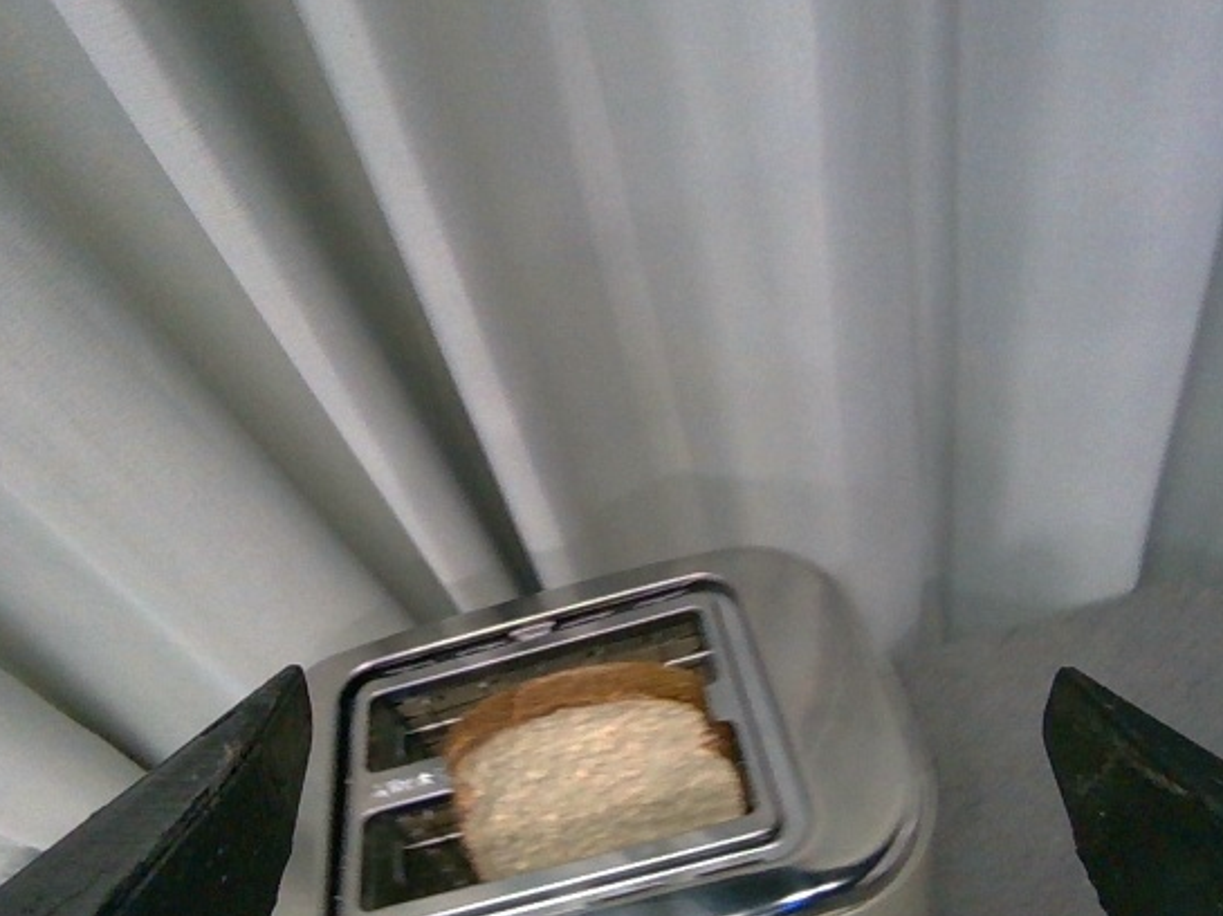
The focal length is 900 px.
The true width of the bread is 2.4 inches.
The distance between the lens and the toaster is 10.5 inches.
The longest visible dimension of the bread is 3.7 inches.
Straight-line distance, the toaster at (782, 908) to the bread at (582, 762): 3.0 inches.
